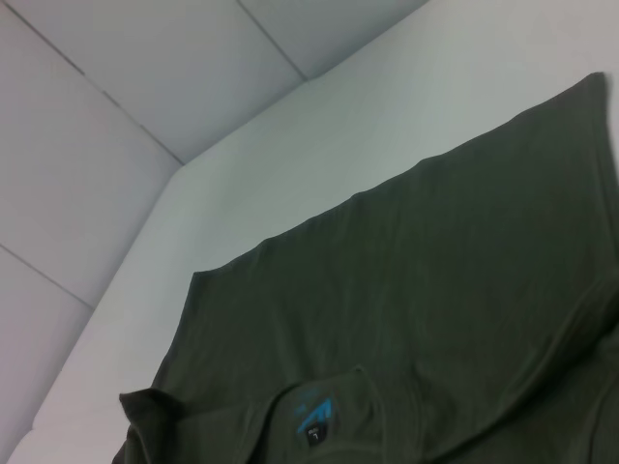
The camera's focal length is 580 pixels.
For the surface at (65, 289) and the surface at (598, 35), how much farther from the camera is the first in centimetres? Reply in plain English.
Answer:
Roughly 49.0 centimeters farther from the camera.
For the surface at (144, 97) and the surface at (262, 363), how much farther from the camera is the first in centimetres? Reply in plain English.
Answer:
Roughly 59.7 centimeters farther from the camera.
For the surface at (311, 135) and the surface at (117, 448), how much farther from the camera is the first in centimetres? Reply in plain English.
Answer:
Roughly 18.9 centimeters farther from the camera.
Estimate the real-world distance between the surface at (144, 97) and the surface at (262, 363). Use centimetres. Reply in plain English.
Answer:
Straight line: 76.5 centimeters.
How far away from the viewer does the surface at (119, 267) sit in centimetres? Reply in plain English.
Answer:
Depth: 109.2 centimeters.
